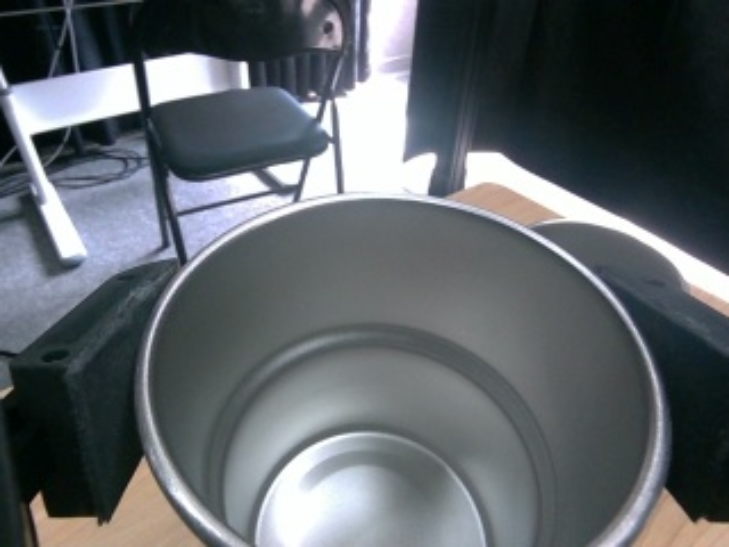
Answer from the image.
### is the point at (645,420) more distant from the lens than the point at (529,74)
no

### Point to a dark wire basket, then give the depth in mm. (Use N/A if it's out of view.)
N/A

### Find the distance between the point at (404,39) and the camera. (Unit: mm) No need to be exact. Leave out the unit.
2713

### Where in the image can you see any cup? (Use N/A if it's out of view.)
(399,377)

